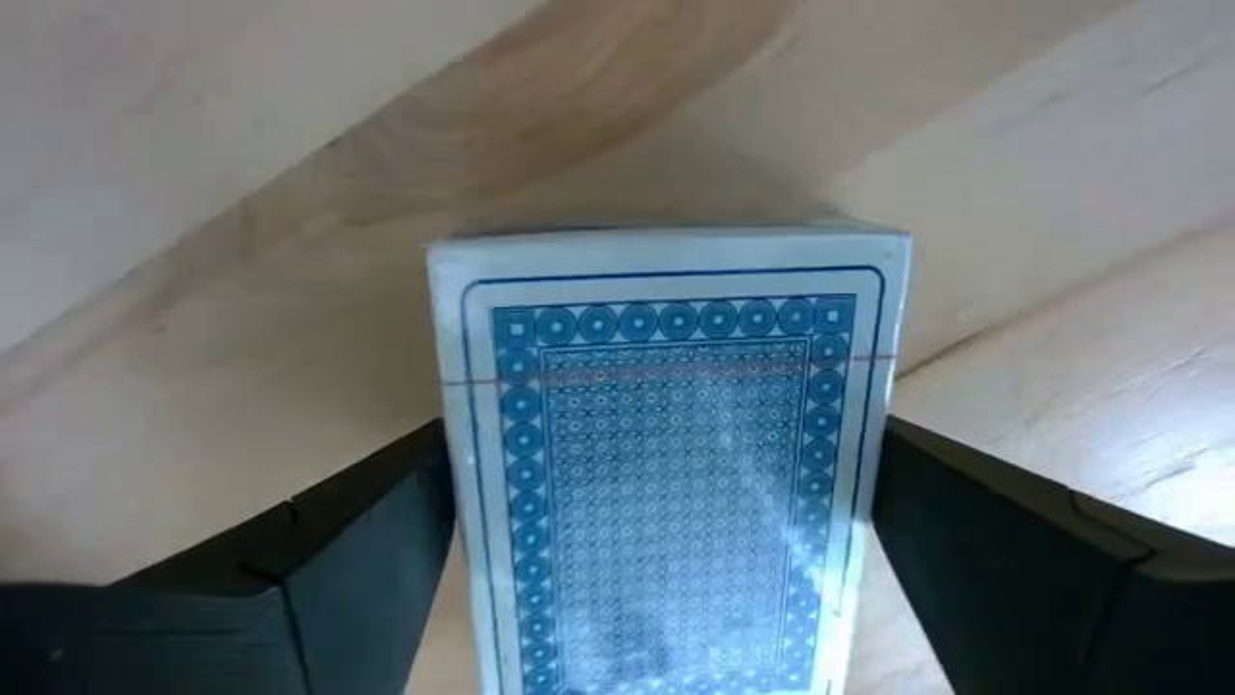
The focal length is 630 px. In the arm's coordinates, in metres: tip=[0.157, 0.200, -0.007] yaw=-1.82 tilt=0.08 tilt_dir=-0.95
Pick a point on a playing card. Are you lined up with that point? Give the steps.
Playing card: at (666, 356)
Where the gripper would land: (676, 450)
Offset right in the picture ≈ -0.005 m
Offset up in the picture ≈ 0.023 m
Picture right, in the arm's axes = (cos(yaw), sin(yaw)) = (cos(-1.82), sin(-1.82)) = (-0.247, -0.969)
Picture up, in the arm's axes = (-sin(yaw), cos(yaw)) = (0.969, -0.247)
Move = offset right × picture right + offset up × picture up = -0.005 × (-0.247, -0.969) + 0.023 × (0.969, -0.247) = (0.024, -0.001) m
Goal = tip + move = (0.157, 0.200) + (0.024, -0.001) = (0.181, 0.199) m
Distance to move = √(0.024² + (-0.001)²) = 0.024 m
Lined up (within 0.02 m)? 0.024 ≥ 0.02, so no
